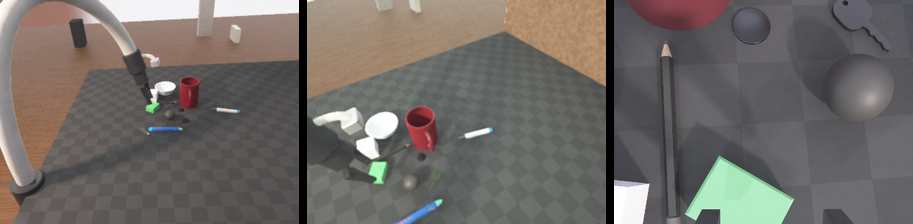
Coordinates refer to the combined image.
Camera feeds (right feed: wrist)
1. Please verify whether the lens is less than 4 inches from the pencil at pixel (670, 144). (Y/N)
N
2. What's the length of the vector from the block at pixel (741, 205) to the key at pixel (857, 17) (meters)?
Around 0.146 meters
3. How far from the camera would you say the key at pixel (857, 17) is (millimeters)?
Around 207 millimeters
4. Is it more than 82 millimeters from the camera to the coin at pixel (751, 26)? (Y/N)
Y
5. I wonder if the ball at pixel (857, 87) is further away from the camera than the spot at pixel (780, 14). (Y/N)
N
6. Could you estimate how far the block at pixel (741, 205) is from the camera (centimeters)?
Around 15.5 centimeters
